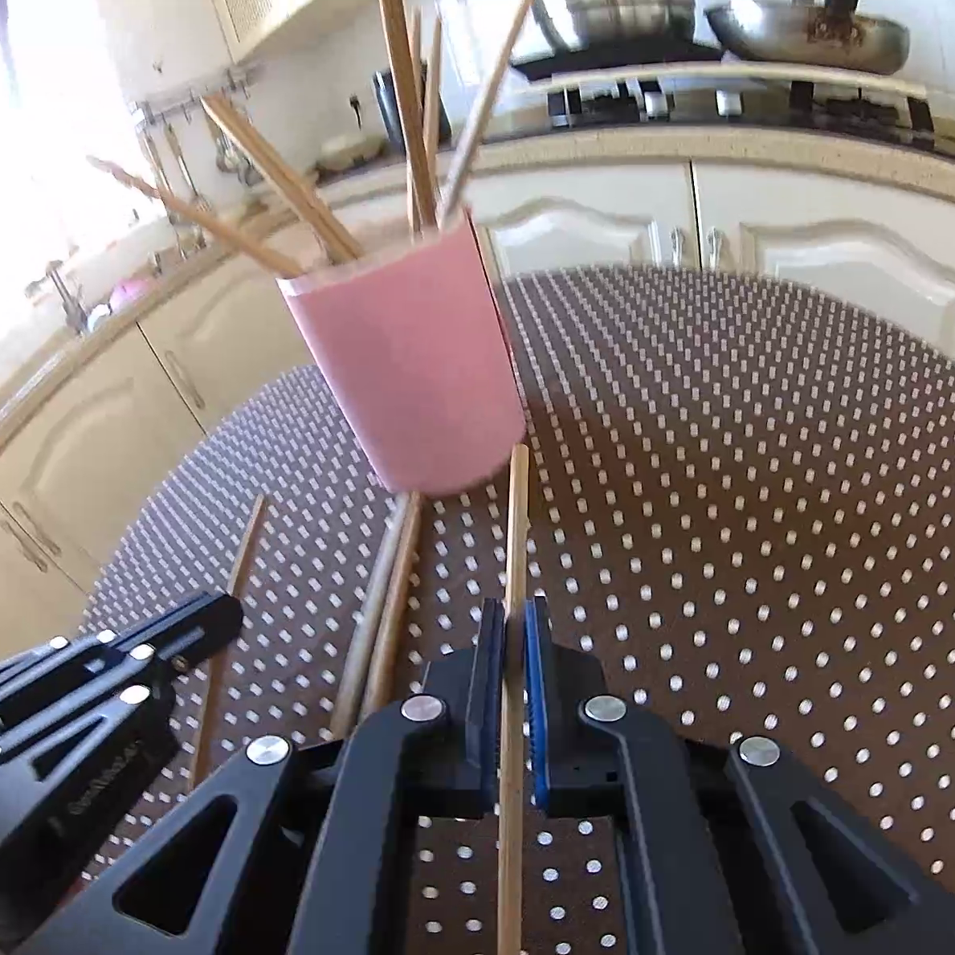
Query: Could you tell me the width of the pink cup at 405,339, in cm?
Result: 7.6 centimetres or so.
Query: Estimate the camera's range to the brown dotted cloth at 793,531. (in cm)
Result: Estimated at 16.6 centimetres.
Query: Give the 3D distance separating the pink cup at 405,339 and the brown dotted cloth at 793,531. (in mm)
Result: Estimated: 162 millimetres.
